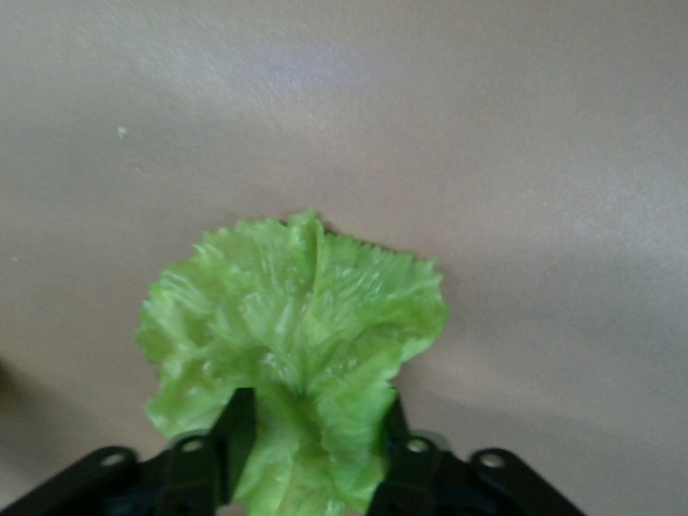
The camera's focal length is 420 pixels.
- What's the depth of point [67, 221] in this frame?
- The distance between the lens and point [67, 221] is 16.8 cm.
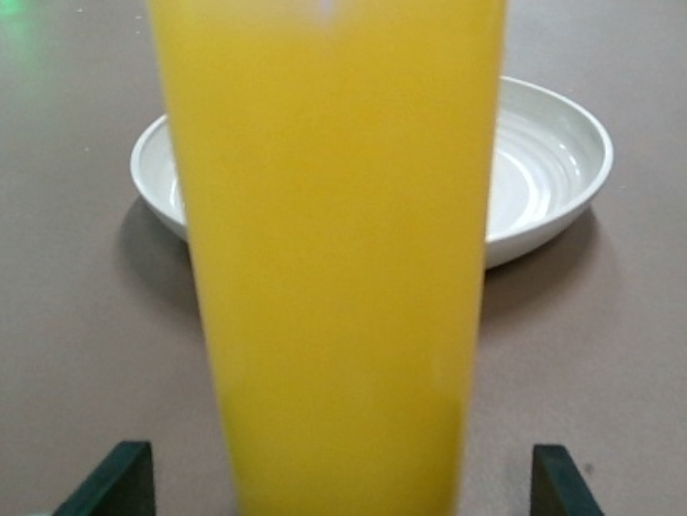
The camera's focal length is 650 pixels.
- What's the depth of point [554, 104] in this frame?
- The distance between the lens and point [554, 104] is 30.1 cm.
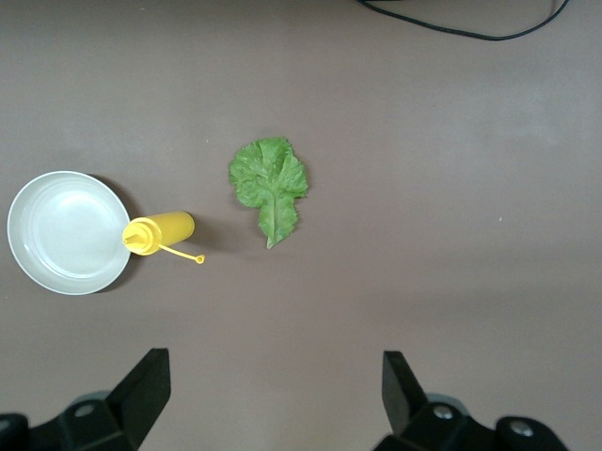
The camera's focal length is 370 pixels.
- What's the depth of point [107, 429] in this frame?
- The distance between the lens and point [107, 429] is 9.8 cm.
